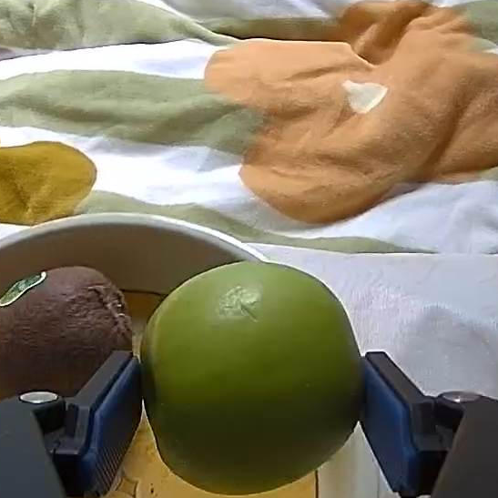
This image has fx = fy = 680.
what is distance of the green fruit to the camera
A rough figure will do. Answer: 12 cm.
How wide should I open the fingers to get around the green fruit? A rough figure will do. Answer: 4 cm.
